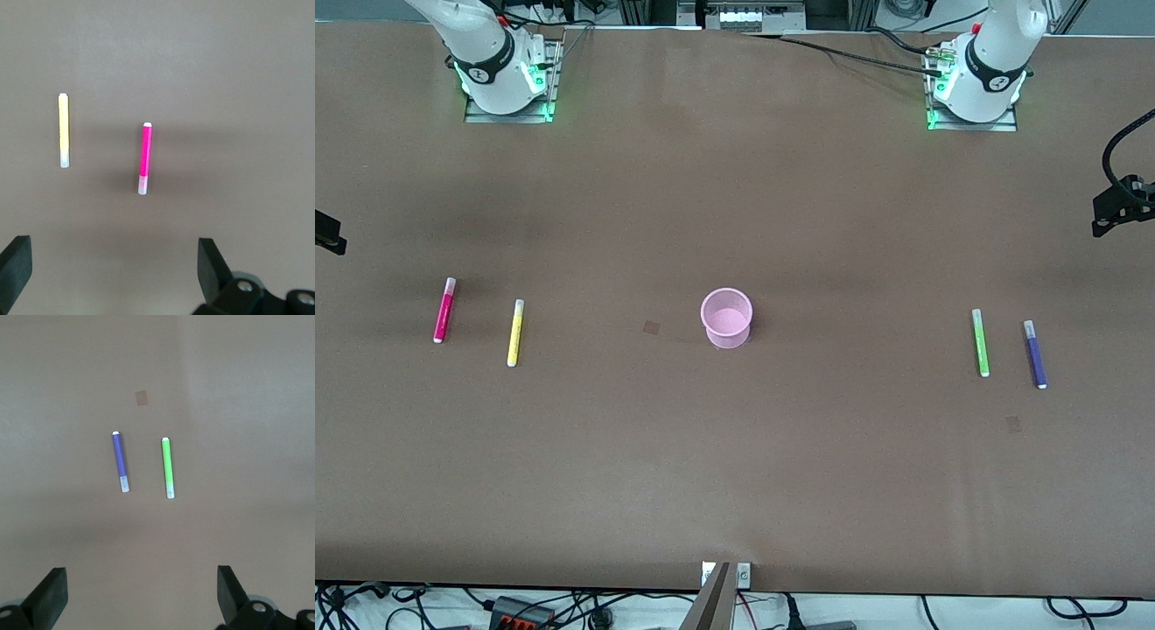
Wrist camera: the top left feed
**What's the along-axis gap between the gripper tips and the yellow pen @ column 64, row 129?**
The yellow pen @ column 64, row 129: 35 cm.

**Could you work out how far sideways the hand must move to line up with the magenta pen @ column 145, row 156?**
From here, 3 cm right.

**how much further forward from the gripper tips to the magenta pen @ column 145, row 156**
Approx. 35 cm.

**What lateral correction lines the TCP up with the yellow pen @ column 64, row 129?**
Roughly 11 cm left for the yellow pen @ column 64, row 129.

**Please tell me how far I should go up or down in the end effector's frame to center on the yellow pen @ column 64, row 129.**
Looks like 4 cm up.

